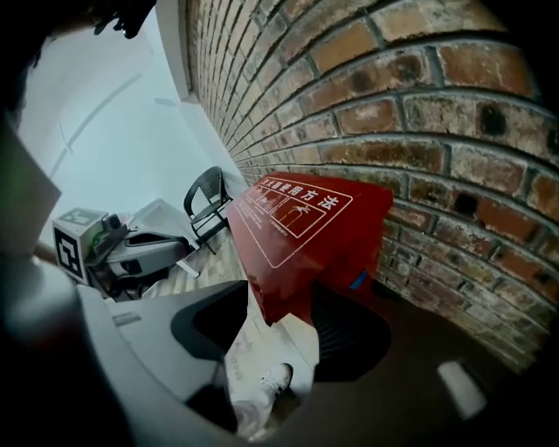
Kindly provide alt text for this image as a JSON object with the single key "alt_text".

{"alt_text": "Fisheye view of dark gripper jaws at a red box-like object with white Chinese text, beside a brick wall, with a dark chair in the background."}

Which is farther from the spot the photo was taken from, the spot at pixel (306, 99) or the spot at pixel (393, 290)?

The spot at pixel (393, 290).

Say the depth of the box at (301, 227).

6.1 inches.

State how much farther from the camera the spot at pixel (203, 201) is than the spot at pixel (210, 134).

9.6 inches.

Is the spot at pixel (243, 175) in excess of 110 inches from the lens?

No.

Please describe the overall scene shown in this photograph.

The photograph is a wide-angle, distorted view of an indoor space, with dark gripper jaws in the foreground positioned at a red box-like object bearing white Chinese text and diagrams. A brick wall curves along the right side, while a pale wall, a dark chair and some grey and white equipment with a black-and-white square marker appear on the left. Part of a person's shoe is visible near the bottom.

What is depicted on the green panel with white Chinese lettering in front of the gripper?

The panel with white Chinese lettering is red rather than green, and it displays outlined instructional diagrams.

